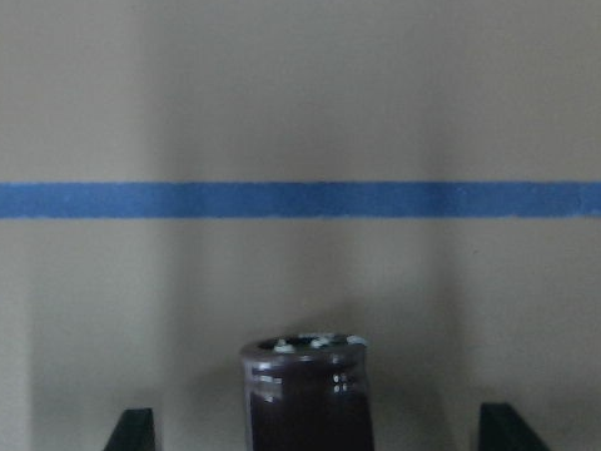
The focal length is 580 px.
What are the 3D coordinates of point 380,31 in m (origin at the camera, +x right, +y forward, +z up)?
(0.022, 0.158, 0.053)

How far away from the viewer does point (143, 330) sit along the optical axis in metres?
0.15

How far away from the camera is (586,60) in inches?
6.28

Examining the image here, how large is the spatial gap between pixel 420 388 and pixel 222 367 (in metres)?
0.05

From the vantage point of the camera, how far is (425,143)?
0.16m

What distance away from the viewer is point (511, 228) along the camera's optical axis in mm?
157

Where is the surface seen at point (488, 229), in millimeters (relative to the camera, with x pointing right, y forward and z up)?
(50, 156, -1)

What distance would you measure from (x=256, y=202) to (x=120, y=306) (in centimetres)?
4.5

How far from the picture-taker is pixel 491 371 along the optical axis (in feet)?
0.51

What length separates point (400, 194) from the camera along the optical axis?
15.6cm

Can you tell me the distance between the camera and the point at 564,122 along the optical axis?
0.520ft

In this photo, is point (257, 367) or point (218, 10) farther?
point (218, 10)

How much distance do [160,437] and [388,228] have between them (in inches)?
3.20

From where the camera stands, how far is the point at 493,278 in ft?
0.51

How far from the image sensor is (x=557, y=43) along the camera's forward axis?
15.9 centimetres

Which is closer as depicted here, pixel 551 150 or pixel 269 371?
pixel 269 371

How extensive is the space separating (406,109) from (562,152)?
1.70 inches

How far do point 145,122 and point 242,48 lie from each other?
0.03 meters

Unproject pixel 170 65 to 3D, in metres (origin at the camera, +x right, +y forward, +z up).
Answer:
(-0.035, 0.156, 0.044)

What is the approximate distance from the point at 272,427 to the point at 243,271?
42 mm

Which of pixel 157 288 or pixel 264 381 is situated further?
pixel 157 288
